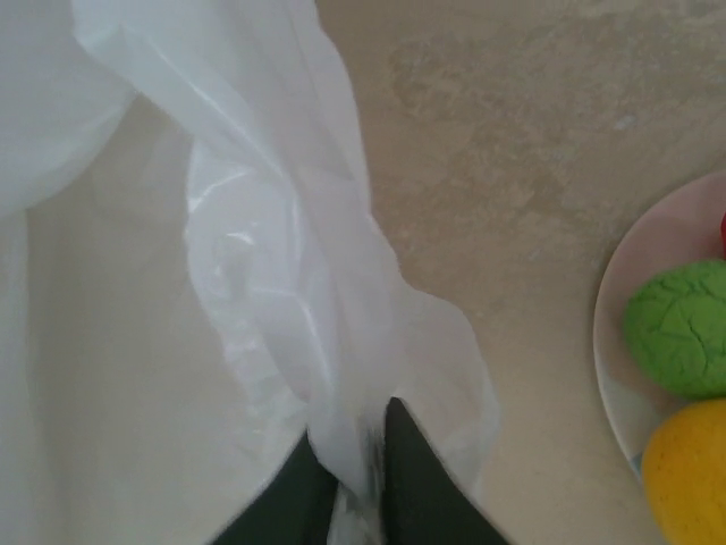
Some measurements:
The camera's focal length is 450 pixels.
Does the photo show a green fruit? Yes or no?
=> yes
Camera-to-plate range? No need to be exact. (Use 'absent' if it's out of view.)
=> around 0.26 meters
